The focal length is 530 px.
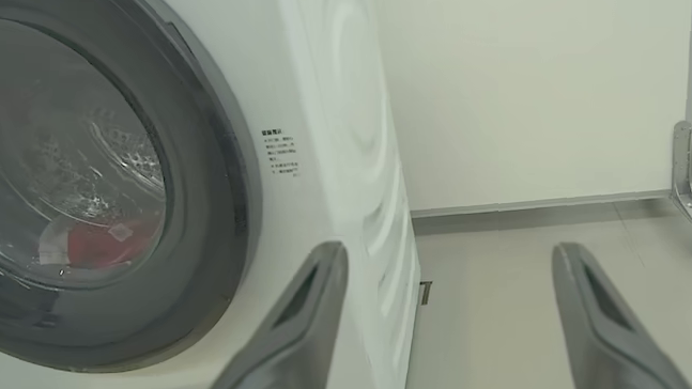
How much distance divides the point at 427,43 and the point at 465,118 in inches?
6.03

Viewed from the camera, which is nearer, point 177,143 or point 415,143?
point 177,143

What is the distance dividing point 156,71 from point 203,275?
192 millimetres

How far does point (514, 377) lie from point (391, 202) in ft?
1.055

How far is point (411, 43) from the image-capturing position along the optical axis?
3.216 ft

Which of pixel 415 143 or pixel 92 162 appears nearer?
pixel 92 162

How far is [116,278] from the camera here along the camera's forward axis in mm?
605

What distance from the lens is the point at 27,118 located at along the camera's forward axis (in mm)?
580

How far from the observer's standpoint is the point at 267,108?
19.97 inches

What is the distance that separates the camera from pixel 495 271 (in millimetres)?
1006

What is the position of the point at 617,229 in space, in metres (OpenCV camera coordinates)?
(0.572, 0.069, 1.038)

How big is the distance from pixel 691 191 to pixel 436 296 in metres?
0.532

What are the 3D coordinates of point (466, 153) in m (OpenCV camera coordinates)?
(0.237, -0.084, 1.029)

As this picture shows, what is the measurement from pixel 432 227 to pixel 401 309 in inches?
19.19

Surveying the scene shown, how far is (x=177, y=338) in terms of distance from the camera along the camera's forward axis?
0.565 meters

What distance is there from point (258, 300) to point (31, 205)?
272 mm

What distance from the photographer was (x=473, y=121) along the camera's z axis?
100.2cm

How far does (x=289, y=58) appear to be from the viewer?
19.40 inches

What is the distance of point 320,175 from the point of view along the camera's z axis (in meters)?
0.521

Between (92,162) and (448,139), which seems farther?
(448,139)

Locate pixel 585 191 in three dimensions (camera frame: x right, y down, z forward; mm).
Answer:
(475, -10, 995)
